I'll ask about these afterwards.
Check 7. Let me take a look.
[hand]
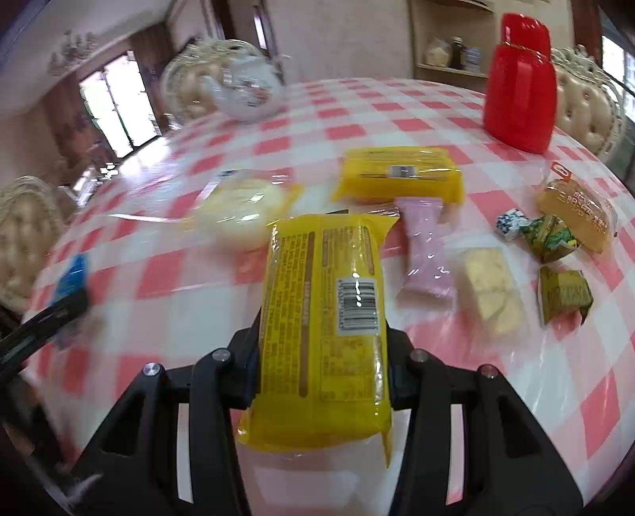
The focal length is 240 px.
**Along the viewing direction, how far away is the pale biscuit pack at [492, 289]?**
0.123 m.

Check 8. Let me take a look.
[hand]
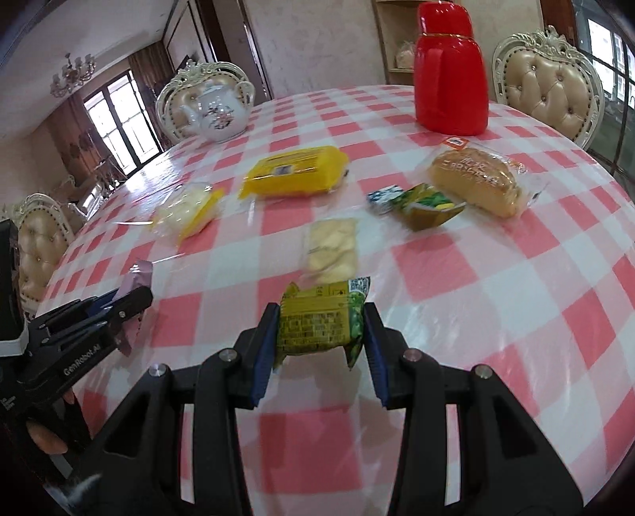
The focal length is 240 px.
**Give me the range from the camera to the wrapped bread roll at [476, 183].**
0.174 m.

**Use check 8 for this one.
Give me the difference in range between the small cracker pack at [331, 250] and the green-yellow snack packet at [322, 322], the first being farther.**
0.074 m.

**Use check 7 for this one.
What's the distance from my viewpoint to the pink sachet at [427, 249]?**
0.151 m.

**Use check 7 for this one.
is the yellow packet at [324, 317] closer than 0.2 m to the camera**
Yes.

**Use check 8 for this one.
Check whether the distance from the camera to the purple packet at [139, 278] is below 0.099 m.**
No.

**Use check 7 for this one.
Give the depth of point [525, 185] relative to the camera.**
0.206 m.

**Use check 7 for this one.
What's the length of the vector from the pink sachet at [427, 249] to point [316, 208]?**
0.110 m.

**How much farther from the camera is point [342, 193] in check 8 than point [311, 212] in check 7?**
0.036 m.

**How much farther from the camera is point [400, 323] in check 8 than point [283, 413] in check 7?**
0.076 m.

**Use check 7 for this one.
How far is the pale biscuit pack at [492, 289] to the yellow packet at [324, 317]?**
0.111 m.

